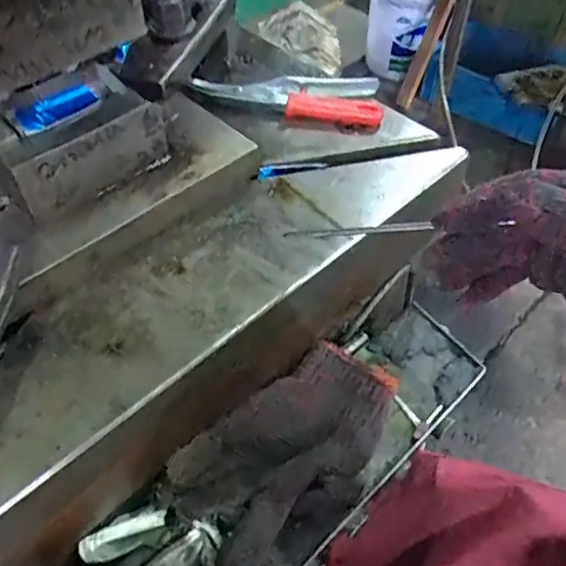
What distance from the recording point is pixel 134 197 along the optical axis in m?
0.447

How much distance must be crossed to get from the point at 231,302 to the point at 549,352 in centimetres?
102.4

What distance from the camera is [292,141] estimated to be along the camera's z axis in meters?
0.536

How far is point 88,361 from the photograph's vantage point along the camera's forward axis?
1.264 ft

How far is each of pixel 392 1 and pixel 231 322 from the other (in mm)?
1783

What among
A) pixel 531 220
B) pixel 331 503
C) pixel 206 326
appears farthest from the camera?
pixel 331 503

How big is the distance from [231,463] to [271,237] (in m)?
0.181

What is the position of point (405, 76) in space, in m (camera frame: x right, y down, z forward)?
(0.422, -0.716, 1.996)

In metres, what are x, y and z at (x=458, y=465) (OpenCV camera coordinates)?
(0.189, 0.197, 0.624)

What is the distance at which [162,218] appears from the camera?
46.0 cm

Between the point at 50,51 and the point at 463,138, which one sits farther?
the point at 463,138

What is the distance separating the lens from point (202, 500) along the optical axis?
0.441 meters

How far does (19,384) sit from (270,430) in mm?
197

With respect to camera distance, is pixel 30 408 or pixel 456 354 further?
pixel 456 354

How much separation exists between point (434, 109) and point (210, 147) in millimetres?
1762

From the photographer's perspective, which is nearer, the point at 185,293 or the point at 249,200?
the point at 185,293

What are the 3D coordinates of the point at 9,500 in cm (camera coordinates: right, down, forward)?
(-15.8, 12.6, 33.4)

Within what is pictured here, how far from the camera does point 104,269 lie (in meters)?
0.425

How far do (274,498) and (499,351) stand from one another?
90.4cm

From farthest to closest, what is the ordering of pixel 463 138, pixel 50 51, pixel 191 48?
1. pixel 463 138
2. pixel 191 48
3. pixel 50 51

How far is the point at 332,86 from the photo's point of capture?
0.560 meters

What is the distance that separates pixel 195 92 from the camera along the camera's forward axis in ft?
1.797

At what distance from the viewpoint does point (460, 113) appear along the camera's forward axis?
72.34 inches
